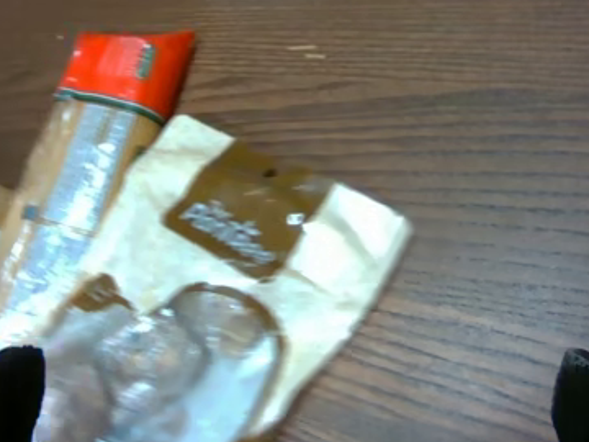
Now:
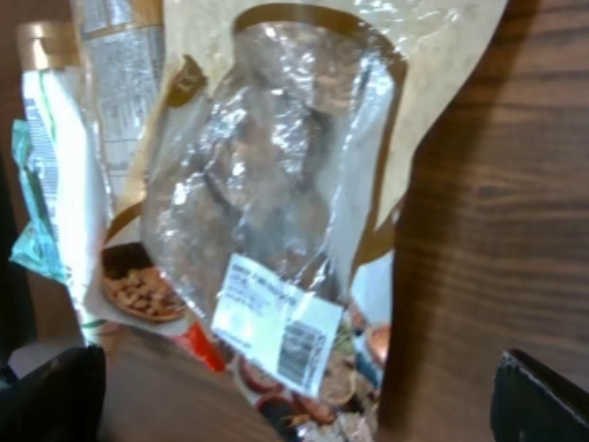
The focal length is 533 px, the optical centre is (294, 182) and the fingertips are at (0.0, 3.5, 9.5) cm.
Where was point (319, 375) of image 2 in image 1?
out of view
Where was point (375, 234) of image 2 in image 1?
[247, 440]
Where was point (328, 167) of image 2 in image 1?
[199, 389]
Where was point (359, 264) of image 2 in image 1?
out of view
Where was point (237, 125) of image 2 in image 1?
[149, 344]
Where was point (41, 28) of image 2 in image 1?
out of view
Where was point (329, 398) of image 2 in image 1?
out of view
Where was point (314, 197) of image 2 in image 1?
[180, 408]
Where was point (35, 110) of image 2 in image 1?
out of view
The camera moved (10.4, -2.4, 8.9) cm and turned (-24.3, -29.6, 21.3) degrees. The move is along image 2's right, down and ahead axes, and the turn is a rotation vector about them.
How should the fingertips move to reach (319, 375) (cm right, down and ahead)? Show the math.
Same point in image 1: out of view, so can't triangulate
Depth by eye ≈ 18.1 cm
Right of the camera = (x - centre x) * depth / focal length = (319 - 294) * 18.1 / 533 = 0.8 cm
Down from the camera = (y - centre y) * depth / focal length = (375 - 182) * 18.1 / 533 = 6.6 cm
From the fingertips = (right, down, depth) - fingertips = (0.8, 6.6, 18.1) - (0.0, 3.5, 9.5) = (0.8, 3.1, 8.6) cm
Between the fingers? no
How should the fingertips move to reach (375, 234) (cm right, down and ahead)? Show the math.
Same point in image 1: (247, 440)
Lens distortion: small
Corrected for the turn = (247, 440) rotated by (24.3, 29.6, -21.3) degrees = (586, 158)
Disparity in x = 586 - 375 = 211 px
Pixels from centre = 586 - 294 = 292 px
Depth = (focal length * move right - pixels from centre * move ahead) / disparity = (533 * 10.4 - 292 * 8.9) / 211 = (5543.2 - 2598.8) / 211 = 2944.4 / 211 = 14.0 cm
Right of the camera = (x - centre x) * depth / focal length = (375 - 294) * 14.0 / 533 = 2.1 cm
Down from the camera = (y - centre y) * depth / focal length = (234 - 182) * 14.0 / 533 = 1.4 cm
From the fingertips = (right, down, depth) - fingertips = (2.1, 1.4, 14.0) - (0.0, 3.5, 9.5) = (2.1, -2.1, 4.5) cm
Between the fingers? no
